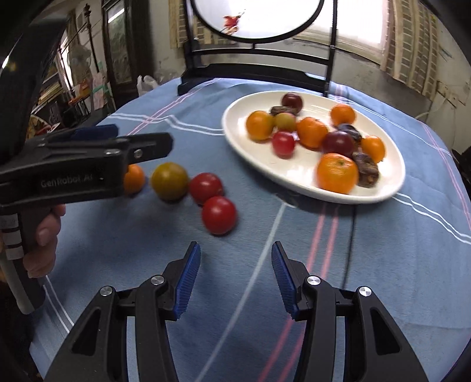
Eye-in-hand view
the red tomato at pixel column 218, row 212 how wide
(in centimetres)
Approximately 2.9 centimetres
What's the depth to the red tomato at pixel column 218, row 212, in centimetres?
Approximately 14.0 centimetres
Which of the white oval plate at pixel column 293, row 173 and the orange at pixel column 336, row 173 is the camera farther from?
The white oval plate
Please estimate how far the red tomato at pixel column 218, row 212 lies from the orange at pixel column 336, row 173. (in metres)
Approximately 0.110 metres
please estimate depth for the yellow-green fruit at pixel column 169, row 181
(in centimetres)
Approximately 16.0 centimetres
